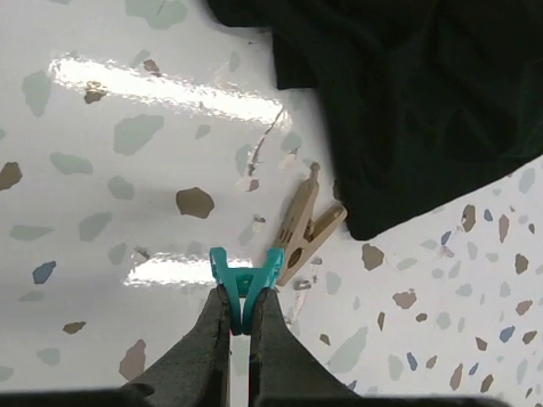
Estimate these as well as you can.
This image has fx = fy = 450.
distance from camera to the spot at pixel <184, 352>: 3.6 inches
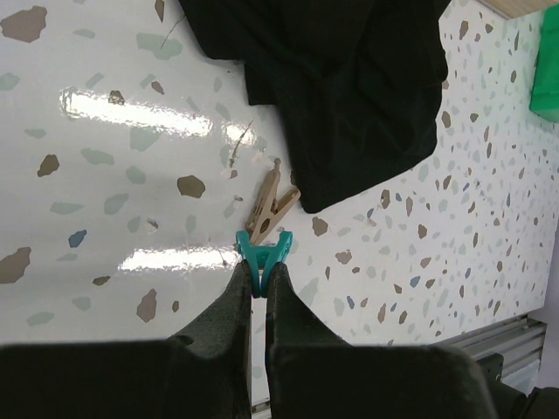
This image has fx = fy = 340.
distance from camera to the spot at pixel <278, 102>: 9.0 inches
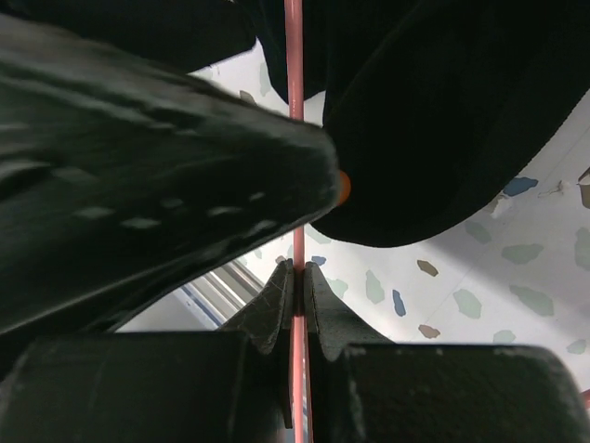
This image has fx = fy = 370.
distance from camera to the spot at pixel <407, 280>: 7.0 inches
